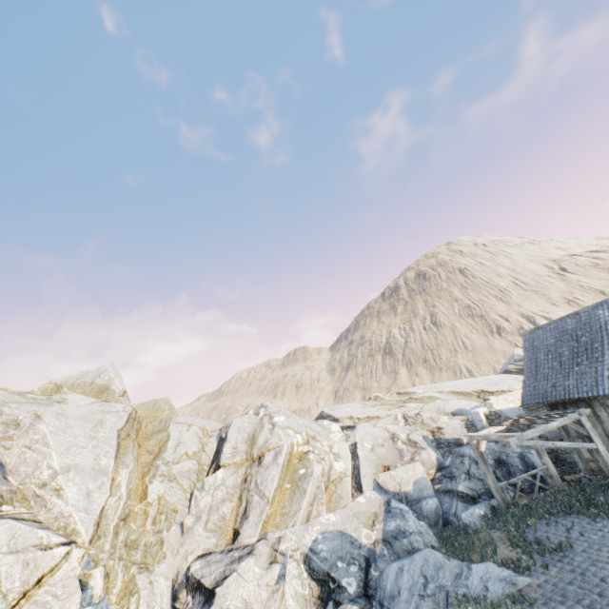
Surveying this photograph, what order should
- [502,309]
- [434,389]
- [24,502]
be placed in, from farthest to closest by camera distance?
[502,309] > [434,389] > [24,502]

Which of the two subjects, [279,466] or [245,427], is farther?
[245,427]

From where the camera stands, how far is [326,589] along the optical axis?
31.9 feet

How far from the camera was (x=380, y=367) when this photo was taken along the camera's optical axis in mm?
77438

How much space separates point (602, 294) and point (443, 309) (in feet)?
96.1

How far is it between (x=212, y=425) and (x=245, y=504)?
733cm

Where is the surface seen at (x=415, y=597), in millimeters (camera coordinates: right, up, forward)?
(3129, -8258, 8594)

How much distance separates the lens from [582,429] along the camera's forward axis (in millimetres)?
10984

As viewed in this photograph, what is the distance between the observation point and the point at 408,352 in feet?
242

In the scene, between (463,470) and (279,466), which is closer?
(279,466)

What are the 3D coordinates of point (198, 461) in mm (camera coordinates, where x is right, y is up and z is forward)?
(-5727, -8501, 16438)

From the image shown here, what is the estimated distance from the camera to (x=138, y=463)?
48.6 feet

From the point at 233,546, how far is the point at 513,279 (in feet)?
276

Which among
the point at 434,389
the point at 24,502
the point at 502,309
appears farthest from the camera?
the point at 502,309

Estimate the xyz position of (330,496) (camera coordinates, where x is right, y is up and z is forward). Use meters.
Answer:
(1.22, -8.96, 14.23)

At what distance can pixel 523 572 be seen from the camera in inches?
338

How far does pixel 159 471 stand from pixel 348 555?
9.50m

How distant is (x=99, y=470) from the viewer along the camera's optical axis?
12.8 metres

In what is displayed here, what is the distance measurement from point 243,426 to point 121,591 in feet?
26.1

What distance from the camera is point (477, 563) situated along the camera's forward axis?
32.0ft

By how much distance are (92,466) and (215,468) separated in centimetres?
540

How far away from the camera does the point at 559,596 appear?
24.5 ft

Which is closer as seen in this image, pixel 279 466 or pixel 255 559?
pixel 255 559
